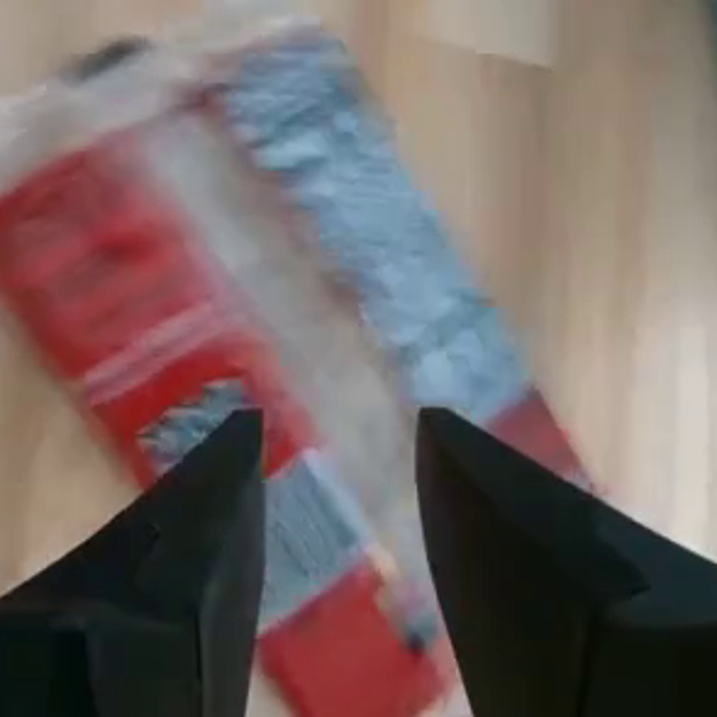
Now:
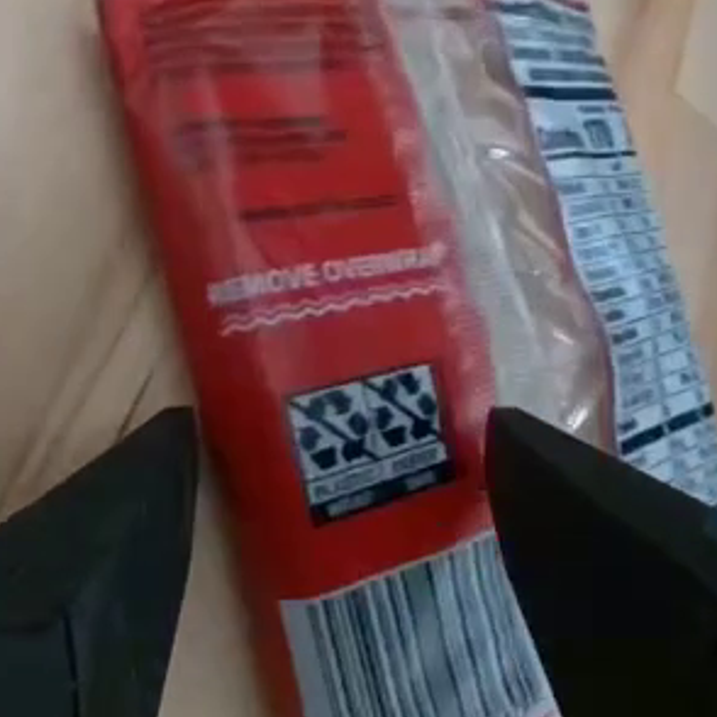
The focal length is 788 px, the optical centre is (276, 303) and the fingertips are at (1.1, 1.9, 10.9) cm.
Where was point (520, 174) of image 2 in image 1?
[277, 209]
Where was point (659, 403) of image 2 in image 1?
[424, 321]
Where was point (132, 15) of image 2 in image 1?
out of view
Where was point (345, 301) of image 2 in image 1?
[163, 359]
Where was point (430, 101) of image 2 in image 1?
[192, 194]
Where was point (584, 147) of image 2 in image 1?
[331, 167]
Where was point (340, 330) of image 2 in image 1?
[162, 377]
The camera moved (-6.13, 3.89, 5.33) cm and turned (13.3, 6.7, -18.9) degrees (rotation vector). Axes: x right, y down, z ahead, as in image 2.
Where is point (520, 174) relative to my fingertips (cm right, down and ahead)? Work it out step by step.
Match in image 1: (277, 209)
Lens distortion: small
With the camera's turn undone = (277, 209) rotated by (-13.3, -6.7, 18.9) degrees = (186, 380)
Disparity in x = 186 - 520 = -334 px
Pixels from centre = 186 - 276 = -90 px
Depth = (focal length × move right - pixels from centre × move ahead) / disparity = (788 × (-6.13) - (-90) × 5.33) / (-334) = (-4830.44 - (-479.7)) / (-334) = -4350.74 / (-334) = 13.0 cm
Right of the camera = (x - centre x) × depth / focal length = (520 - 276) × 13.0 / 788 = 4.0 cm
Down from the camera = (y - centre y) × depth / focal length = (174 - 303) × 13.0 / 788 = -2.1 cm
Offset = (right, down, depth) - fingertips = (4.0, -2.1, 13.0) - (1.1, 1.9, 10.9) = (2.9, -4.0, 2.1) cm
Would closing now pinch that exact spot? no
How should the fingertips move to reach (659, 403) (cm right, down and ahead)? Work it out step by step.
Match in image 1: (424, 321)
Lens distortion: small
With the camera's turn undone = (424, 321) rotated by (-13.3, -6.7, 18.9) degrees = (291, 537)
Disparity in x = 291 - 659 = -368 px
Pixels from centre = 291 - 276 = 15 px
Depth = (focal length × move right - pixels from centre × move ahead) / disparity = (788 × (-6.13) - 15 × 5.33) / (-368) = (-4830.44 - 79.95) / (-368) = -4910.39 / (-368) = 13.3 cm
Right of the camera = (x - centre x) × depth / focal length = (659 - 276) × 13.3 / 788 = 6.5 cm
Down from the camera = (y - centre y) × depth / focal length = (403 - 303) × 13.3 / 788 = 1.7 cm
Offset = (right, down, depth) - fingertips = (6.5, 1.7, 13.3) - (1.1, 1.9, 10.9) = (5.4, -0.2, 2.4) cm
Would closing now pinch that exact spot? no
